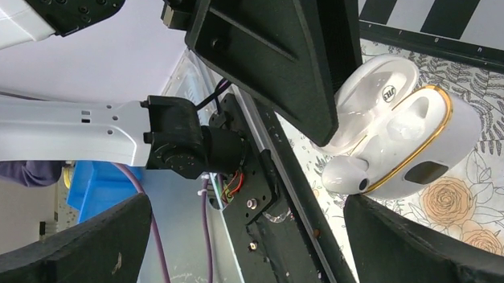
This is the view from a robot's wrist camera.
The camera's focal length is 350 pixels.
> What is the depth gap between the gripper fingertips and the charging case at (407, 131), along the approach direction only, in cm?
In the pointing direction, the distance still to close between the jaws and the charging case is 0.8cm.
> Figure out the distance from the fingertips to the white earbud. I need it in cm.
The distance separating the white earbud from the fingertips is 4.2cm.
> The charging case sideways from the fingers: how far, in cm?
The TCP must translate sideways to align with the charging case, by 6.0cm right.
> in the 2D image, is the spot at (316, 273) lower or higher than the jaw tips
The spot at (316, 273) is lower in the 2D image.
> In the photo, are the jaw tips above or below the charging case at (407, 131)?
The jaw tips appear below the charging case at (407, 131) in the photo.
